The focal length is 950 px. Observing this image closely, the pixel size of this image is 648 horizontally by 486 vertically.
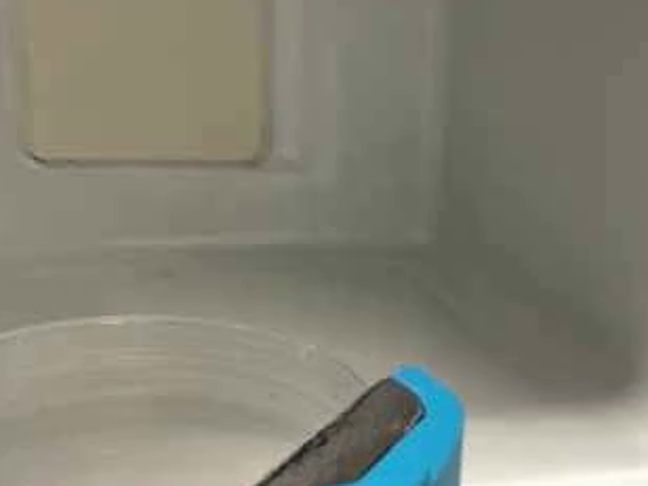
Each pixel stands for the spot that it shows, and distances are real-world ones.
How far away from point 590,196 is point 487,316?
59 millimetres

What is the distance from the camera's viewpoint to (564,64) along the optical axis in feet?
1.03

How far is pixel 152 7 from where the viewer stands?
1.302 ft

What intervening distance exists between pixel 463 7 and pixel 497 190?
0.270 ft

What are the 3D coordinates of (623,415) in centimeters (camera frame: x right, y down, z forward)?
(7.9, 4.5, 24.2)

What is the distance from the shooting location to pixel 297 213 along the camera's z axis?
0.42 meters

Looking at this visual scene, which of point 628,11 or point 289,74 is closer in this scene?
point 628,11

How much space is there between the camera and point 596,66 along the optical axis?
11.53 inches

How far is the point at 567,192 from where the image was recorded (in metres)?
0.31

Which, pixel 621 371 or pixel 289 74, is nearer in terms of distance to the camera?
pixel 621 371

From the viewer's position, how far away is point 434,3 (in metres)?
0.41

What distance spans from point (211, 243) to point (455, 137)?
0.12 metres

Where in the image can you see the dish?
[131, 365]

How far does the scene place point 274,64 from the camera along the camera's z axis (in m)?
0.41

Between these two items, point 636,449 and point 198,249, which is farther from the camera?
point 198,249

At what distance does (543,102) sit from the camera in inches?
12.95

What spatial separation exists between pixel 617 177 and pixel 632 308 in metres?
0.04

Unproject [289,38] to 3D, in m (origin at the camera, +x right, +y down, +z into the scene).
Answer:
(-0.014, -0.085, 0.406)
